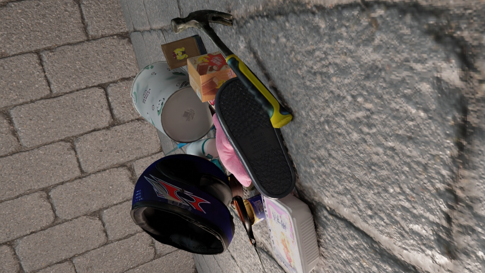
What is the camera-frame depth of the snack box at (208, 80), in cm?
86.1
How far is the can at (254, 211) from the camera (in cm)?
96.6
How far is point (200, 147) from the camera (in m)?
1.07
